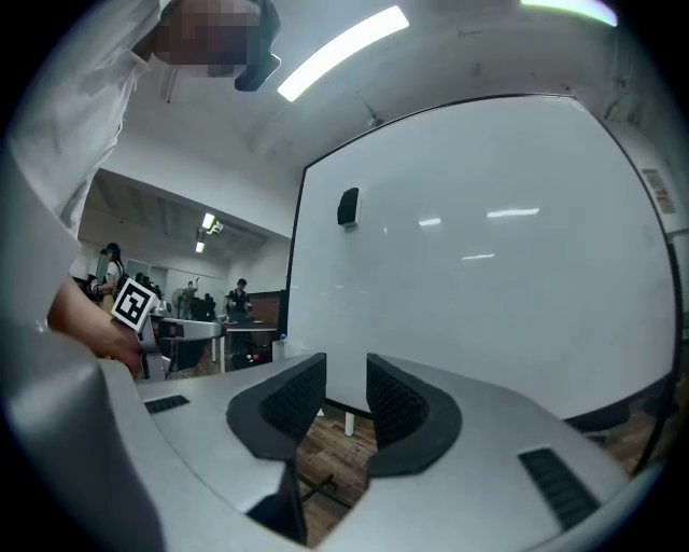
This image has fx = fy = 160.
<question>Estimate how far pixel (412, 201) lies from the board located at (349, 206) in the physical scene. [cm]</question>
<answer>16.7 cm</answer>
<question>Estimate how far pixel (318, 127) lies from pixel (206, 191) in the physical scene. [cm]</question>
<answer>165.2 cm</answer>
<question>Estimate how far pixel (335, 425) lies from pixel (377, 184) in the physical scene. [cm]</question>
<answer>188.2 cm</answer>
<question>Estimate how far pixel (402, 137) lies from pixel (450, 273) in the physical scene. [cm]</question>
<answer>45.6 cm</answer>
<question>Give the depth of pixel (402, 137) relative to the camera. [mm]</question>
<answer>414 mm</answer>
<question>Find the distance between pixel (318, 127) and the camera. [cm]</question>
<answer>172.2 cm</answer>
